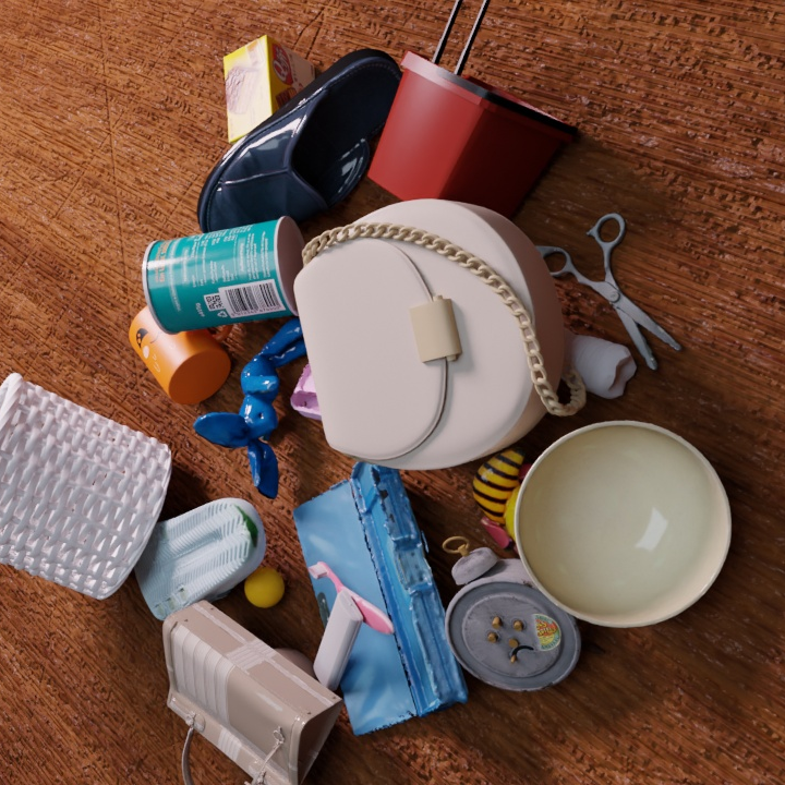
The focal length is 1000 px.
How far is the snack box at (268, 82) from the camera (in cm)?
106.5
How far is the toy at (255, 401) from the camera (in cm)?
100.2
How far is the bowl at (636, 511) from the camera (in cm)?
75.6
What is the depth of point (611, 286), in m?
0.828
